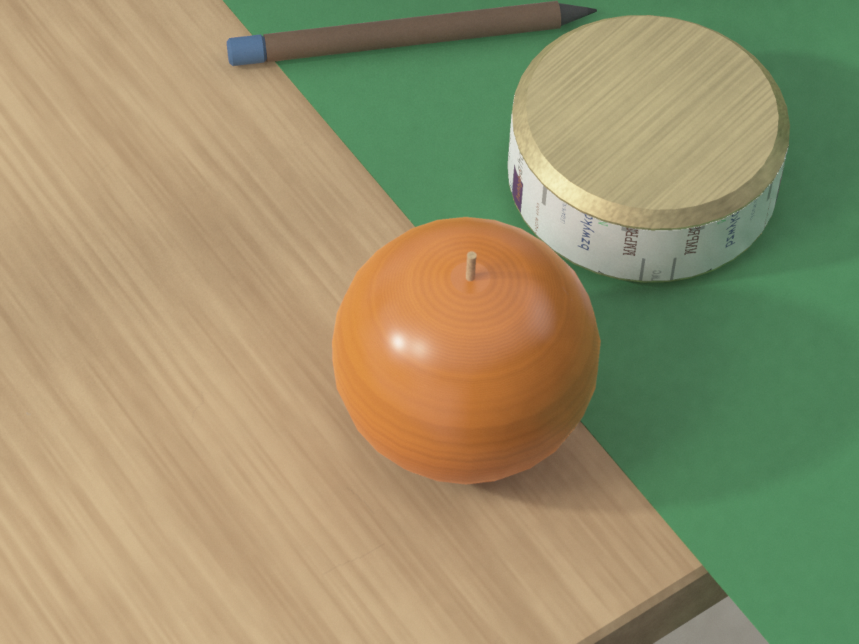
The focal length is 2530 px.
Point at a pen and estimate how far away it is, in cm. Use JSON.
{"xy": [402, 32], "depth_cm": 82.2}
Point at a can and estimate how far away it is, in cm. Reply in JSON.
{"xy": [647, 148], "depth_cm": 76.1}
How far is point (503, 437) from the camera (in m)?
0.689
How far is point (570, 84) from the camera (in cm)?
77.5
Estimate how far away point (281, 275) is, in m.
0.775
